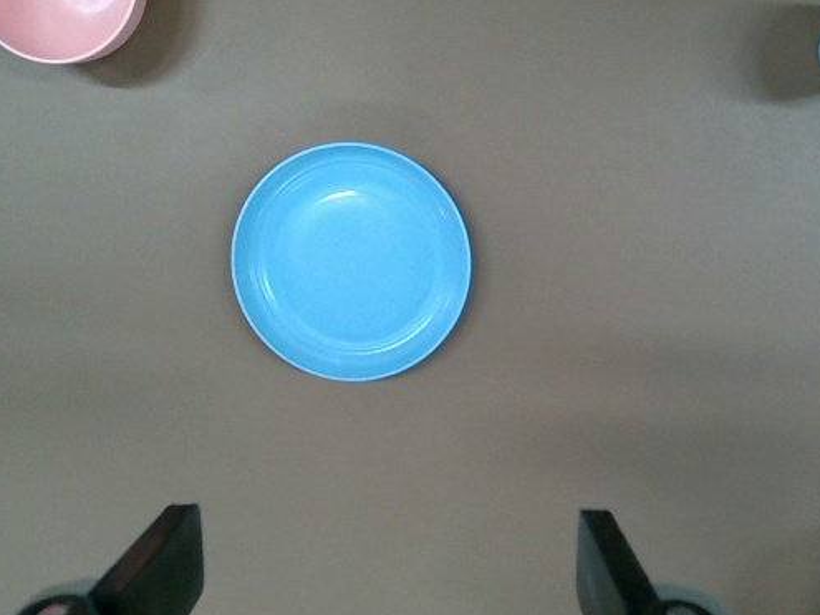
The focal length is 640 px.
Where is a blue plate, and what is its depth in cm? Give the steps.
Pixel: (352, 251)
Opposite edges: (232, 261), (469, 261)
Size in pixels = 469 - 232 = 237 px
Real size ≈ 19.9 cm
Depth = focal length × real size / size in pixels = 640 × 19.9 / 237 = 53.7 cm
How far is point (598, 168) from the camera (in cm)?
53.6
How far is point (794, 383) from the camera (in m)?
0.560
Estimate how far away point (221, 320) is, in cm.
56.3
